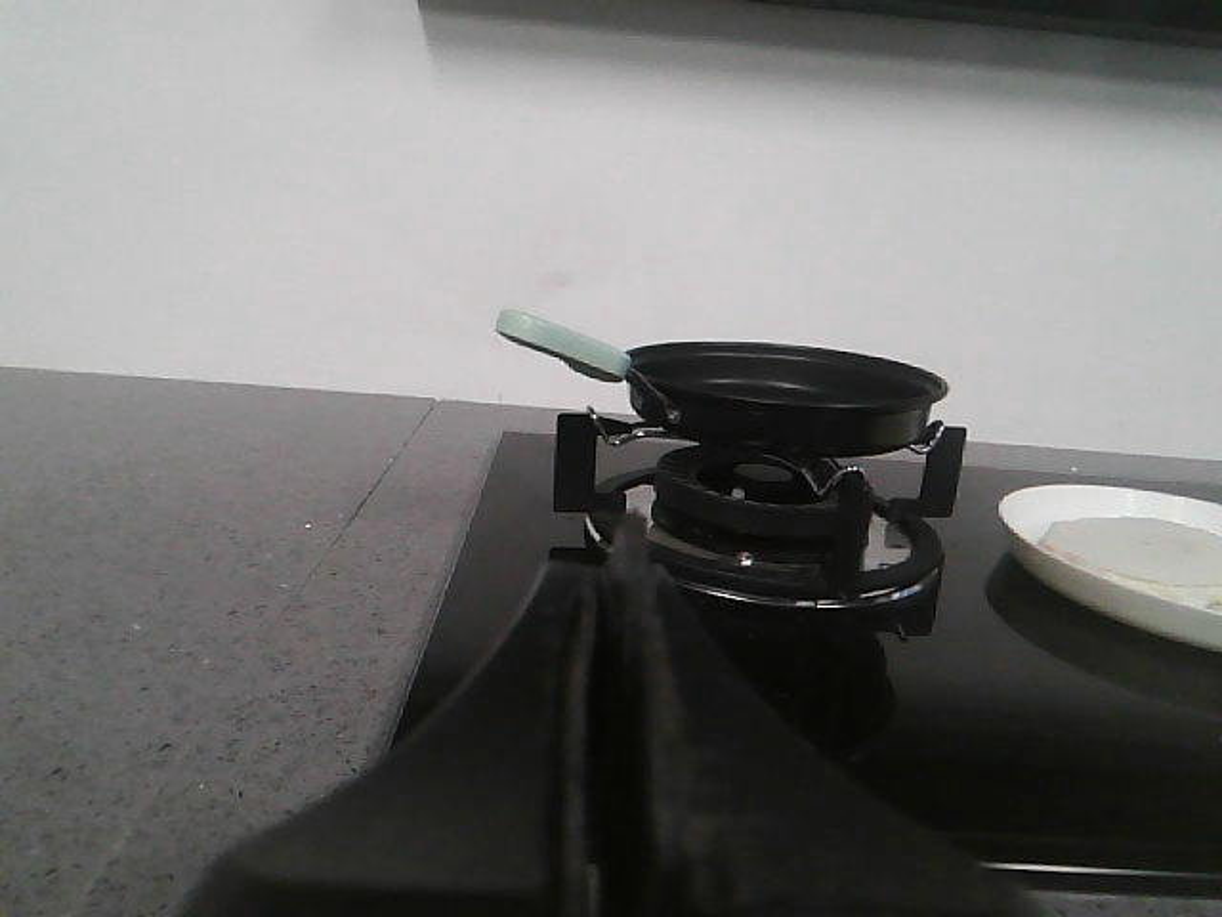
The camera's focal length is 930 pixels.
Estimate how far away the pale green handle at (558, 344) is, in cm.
38.9
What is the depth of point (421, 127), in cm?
68.4
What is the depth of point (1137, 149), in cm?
70.5
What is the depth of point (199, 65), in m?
0.668
